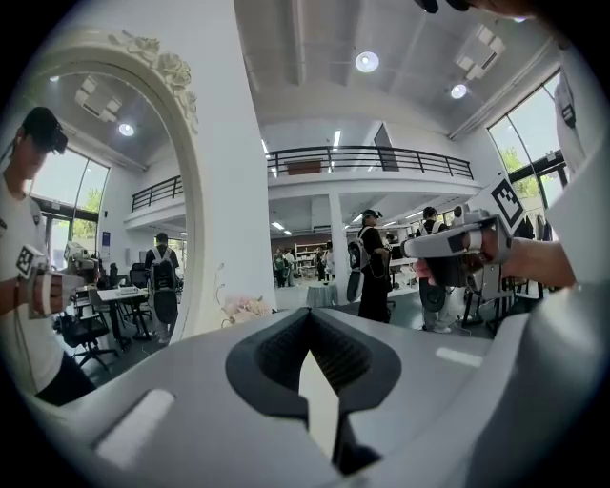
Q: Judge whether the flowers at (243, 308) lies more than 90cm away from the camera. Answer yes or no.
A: No.
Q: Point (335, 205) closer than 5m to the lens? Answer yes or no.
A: Yes.
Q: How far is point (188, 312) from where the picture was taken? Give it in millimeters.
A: Roughly 254mm from the viewpoint.
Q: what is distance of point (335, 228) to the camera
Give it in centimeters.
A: Its depth is about 290.6cm.
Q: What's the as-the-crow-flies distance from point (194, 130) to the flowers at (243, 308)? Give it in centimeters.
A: The distance is about 52.0cm.
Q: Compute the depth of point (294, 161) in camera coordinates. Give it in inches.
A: The camera is 124.1in from point (294, 161).
